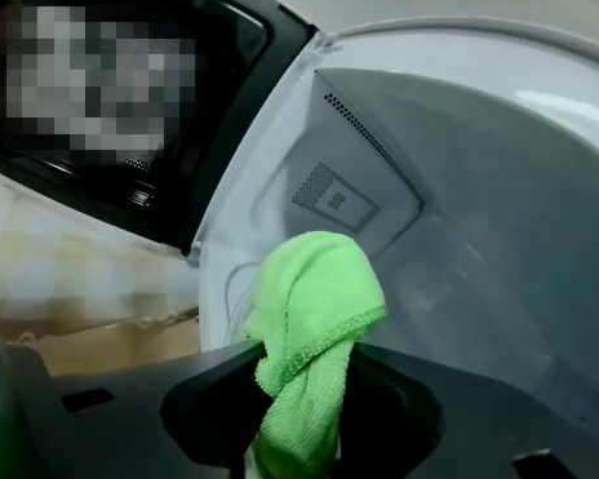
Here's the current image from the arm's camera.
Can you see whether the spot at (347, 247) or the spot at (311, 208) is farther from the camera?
the spot at (311, 208)
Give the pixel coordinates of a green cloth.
(311, 309)
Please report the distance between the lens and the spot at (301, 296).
89 mm
